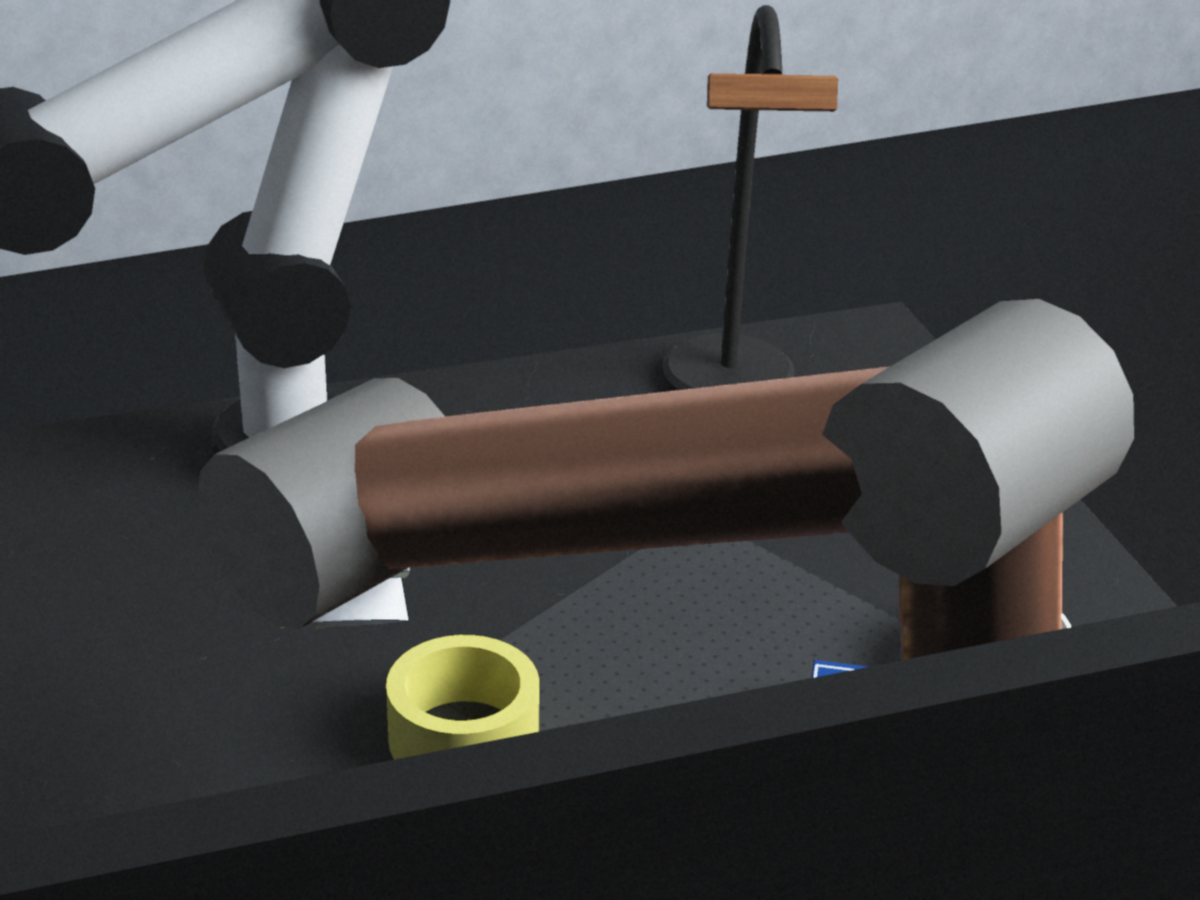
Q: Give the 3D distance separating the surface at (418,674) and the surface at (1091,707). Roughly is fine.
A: Approximately 0.8 m.
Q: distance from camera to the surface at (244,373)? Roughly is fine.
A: Approximately 1.6 m.
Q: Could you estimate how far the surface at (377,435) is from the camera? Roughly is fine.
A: Approximately 0.9 m.
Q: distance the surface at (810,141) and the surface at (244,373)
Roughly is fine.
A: Approximately 2.8 m.
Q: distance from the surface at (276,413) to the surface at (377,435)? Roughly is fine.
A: Approximately 0.7 m.
